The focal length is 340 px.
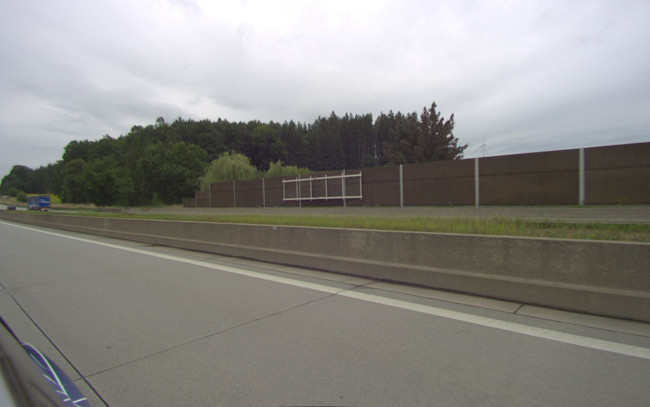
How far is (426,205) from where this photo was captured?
26.9 meters

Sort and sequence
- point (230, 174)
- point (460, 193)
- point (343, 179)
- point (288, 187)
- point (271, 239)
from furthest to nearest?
point (230, 174), point (288, 187), point (343, 179), point (460, 193), point (271, 239)

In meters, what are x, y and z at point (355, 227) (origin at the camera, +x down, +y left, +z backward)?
(0.55, -0.82, -7.73)

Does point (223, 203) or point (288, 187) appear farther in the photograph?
point (223, 203)

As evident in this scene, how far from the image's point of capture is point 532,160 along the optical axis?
22.0 m

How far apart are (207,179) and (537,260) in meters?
60.3

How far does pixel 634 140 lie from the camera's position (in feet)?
61.3

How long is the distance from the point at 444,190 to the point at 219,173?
46197 millimetres

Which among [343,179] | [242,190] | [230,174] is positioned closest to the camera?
[343,179]

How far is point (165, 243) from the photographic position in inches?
512

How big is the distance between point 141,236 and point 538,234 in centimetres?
1447

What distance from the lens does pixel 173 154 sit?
219 ft

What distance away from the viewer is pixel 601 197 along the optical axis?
64.9 feet

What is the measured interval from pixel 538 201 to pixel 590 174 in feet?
9.98

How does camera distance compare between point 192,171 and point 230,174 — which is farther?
point 192,171

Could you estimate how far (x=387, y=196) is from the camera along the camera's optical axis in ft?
95.5

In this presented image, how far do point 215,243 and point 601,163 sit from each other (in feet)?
72.1

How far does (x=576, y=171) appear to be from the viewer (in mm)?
20512

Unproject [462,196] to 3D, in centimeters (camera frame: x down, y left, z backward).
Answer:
(-41, -1053, -2498)

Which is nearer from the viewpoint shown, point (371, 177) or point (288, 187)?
point (371, 177)

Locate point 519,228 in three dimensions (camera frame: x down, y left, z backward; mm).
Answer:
(485, -3831, -6469)

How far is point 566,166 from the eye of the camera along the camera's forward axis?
20.8m

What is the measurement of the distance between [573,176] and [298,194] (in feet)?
77.6
